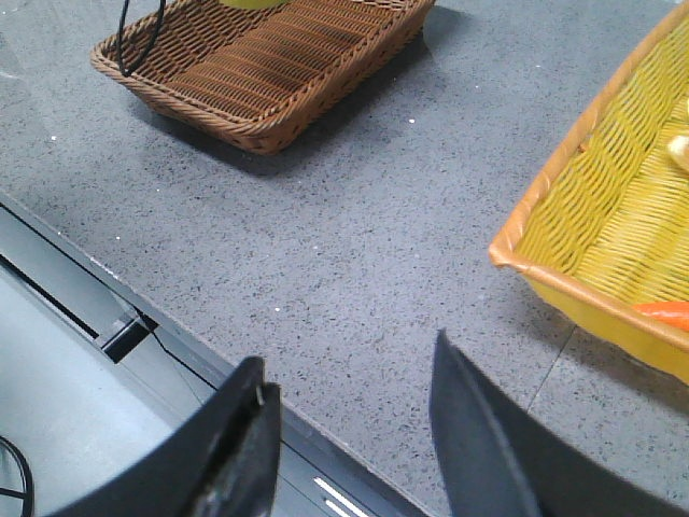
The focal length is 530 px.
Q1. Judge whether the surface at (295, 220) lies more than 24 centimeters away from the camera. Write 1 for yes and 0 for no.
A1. 1

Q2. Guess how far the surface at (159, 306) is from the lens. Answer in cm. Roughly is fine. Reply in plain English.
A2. In camera coordinates, the surface at (159, 306) has a depth of 40 centimeters.

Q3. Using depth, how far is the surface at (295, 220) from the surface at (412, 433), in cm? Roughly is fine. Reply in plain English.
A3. A string stretched from the surface at (295, 220) to the surface at (412, 433) would measure 20 centimeters.

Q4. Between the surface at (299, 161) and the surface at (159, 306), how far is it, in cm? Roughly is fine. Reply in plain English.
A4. Taking depth into account, the surface at (159, 306) and the surface at (299, 161) are 18 centimeters apart.

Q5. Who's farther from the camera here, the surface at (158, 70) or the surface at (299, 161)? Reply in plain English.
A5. When the surface at (158, 70) and the surface at (299, 161) are compared by camera distance, the farther is the surface at (158, 70).

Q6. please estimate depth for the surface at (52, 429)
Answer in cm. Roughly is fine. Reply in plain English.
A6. The surface at (52, 429) has a depth from the camera of 125 centimeters.

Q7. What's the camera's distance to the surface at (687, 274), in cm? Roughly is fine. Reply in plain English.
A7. The surface at (687, 274) sits 36 centimeters from the camera.

